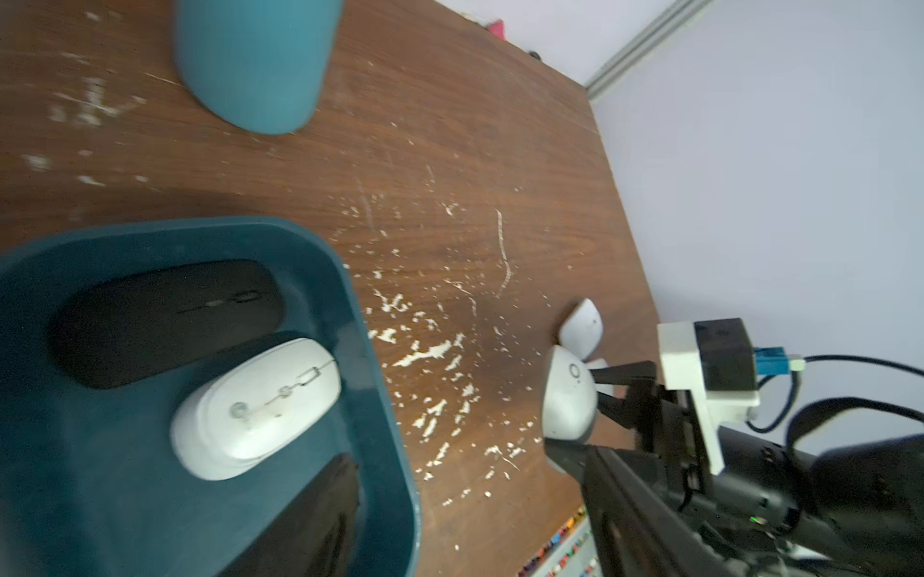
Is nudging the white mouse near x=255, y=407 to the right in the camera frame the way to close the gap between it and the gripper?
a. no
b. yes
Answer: b. yes
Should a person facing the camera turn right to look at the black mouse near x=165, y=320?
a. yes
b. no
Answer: a. yes
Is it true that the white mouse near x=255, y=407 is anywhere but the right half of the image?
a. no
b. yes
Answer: b. yes
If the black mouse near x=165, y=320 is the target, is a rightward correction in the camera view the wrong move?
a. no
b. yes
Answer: b. yes
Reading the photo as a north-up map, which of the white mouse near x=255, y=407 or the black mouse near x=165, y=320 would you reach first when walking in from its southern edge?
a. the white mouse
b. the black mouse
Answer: a. the white mouse
